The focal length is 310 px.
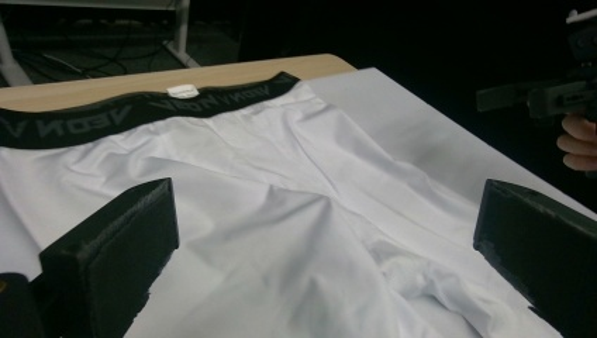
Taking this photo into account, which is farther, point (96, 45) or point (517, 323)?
point (96, 45)

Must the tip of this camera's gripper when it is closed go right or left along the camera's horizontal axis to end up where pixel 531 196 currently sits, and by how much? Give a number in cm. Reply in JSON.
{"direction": "right", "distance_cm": 4.9}

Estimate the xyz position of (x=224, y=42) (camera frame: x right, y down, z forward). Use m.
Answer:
(-0.496, -0.845, 2.038)

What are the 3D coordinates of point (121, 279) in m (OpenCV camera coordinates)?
(-0.035, 0.022, 0.061)

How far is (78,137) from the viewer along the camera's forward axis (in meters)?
0.241

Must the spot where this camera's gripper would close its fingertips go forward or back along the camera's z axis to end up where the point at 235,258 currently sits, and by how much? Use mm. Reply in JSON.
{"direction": "forward", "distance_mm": 105}

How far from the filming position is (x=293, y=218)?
0.259 meters

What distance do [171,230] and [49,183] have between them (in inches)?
7.50

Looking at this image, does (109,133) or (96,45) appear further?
(96,45)

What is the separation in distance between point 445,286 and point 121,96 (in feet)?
1.124

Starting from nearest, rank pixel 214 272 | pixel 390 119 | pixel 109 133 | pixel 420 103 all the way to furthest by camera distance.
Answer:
pixel 214 272 < pixel 109 133 < pixel 390 119 < pixel 420 103

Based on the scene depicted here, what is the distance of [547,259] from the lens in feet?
0.224

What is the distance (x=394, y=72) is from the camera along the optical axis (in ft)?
2.367

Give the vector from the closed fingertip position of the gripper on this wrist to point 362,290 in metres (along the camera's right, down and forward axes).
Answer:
(0.032, 0.072, 0.086)

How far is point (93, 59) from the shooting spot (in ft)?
4.810

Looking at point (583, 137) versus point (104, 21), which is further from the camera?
point (104, 21)

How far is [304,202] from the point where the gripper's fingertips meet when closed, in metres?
0.163

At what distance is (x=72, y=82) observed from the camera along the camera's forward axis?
30.7cm

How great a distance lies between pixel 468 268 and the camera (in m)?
0.288

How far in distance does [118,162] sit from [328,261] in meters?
0.182

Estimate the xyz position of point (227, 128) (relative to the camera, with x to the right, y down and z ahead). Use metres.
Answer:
(-0.074, -0.042, 0.316)

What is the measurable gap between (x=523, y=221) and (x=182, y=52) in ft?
6.330

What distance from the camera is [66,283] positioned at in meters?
0.050

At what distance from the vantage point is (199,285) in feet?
0.645

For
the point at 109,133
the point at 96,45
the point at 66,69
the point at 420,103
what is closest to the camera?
the point at 109,133

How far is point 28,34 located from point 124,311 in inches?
76.02

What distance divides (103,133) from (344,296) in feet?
0.756
